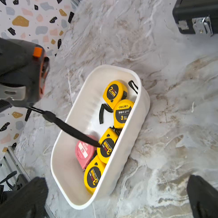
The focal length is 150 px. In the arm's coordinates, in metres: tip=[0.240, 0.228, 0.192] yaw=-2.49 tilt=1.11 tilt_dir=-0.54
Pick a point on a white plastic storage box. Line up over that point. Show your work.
White plastic storage box: at (143, 104)
Spot straight below the gripper: (192, 188)
Gap right in the picture ≈ -0.043 m
Gap up in the picture ≈ 0.122 m
Picture right, in the arm's axes = (cos(yaw), sin(yaw)) = (cos(-2.49), sin(-2.49)) = (-0.795, -0.606)
Picture up, in the arm's axes = (-sin(yaw), cos(yaw)) = (0.606, -0.795)
Move = gap right × picture right + gap up × picture up = -0.043 × (-0.795, -0.606) + 0.122 × (0.606, -0.795) = (0.108, -0.071) m
Goal = tip + move = (0.240, 0.228) + (0.108, -0.071) = (0.348, 0.157) m
Distance to move = √(0.108² + (-0.071)²) = 0.129 m
Lined up before moving (within 0.02 m)? 0.129 ≥ 0.02, so no
